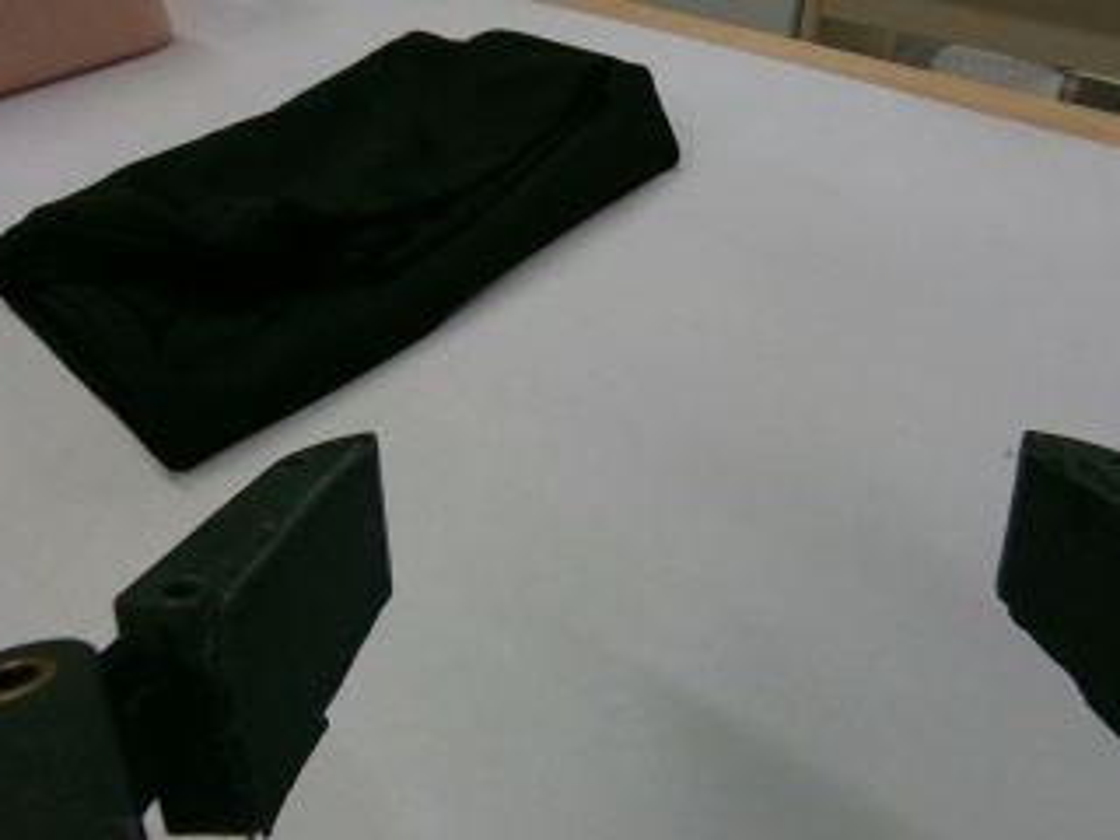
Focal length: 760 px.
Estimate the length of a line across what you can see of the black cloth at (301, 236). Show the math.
Physical size ≈ 21.4 cm
Opposite edges: (65, 363), (627, 63)
Size in the image = √((627 − 65)² + (363 − 63)²) = 637 px
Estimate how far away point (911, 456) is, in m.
0.194
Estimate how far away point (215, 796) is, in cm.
6.6
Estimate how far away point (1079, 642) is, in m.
0.085
